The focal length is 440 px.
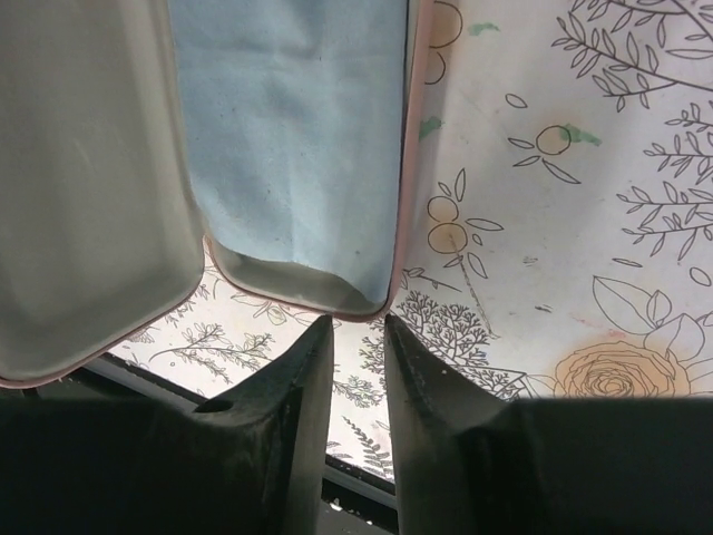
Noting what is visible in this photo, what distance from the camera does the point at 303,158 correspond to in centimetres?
13.8

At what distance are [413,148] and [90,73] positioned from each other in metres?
0.088

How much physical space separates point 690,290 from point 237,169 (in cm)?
14.3

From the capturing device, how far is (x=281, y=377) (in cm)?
9.2

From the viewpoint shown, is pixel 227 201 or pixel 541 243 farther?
pixel 227 201

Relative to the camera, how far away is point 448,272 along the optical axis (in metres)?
0.147

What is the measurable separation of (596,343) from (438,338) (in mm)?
53

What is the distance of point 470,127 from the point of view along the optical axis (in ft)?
0.399

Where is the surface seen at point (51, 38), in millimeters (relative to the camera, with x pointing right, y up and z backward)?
(-71, 54, -100)

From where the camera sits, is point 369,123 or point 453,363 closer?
point 369,123

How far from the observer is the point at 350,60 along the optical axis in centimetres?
12.0

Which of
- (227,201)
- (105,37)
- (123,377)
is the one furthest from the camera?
(123,377)

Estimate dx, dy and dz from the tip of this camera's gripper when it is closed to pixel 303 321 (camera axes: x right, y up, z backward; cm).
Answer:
(-2.2, -0.1, -3.1)

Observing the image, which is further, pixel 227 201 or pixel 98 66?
pixel 227 201

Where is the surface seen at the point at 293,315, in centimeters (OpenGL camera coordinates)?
(-2.8, -1.8, -18.1)

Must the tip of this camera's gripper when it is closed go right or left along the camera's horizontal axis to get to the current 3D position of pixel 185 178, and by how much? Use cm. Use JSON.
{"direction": "left", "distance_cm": 5.8}

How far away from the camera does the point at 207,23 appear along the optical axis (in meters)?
0.127

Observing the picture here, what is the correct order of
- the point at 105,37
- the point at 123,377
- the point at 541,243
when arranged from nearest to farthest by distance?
the point at 105,37, the point at 541,243, the point at 123,377

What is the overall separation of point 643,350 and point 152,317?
158mm

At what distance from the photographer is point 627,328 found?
0.447ft

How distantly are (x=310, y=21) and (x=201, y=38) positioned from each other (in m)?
0.036

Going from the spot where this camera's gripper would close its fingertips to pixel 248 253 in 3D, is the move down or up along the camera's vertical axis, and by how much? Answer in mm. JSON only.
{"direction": "up", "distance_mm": 26}

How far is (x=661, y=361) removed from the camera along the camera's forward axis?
5.43 inches

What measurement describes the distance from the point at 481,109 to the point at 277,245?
0.081 m

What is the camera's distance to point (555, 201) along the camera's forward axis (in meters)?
0.124

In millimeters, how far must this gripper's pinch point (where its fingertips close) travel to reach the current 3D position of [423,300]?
27

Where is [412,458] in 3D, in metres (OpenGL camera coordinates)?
(0.009, -0.032, -0.073)
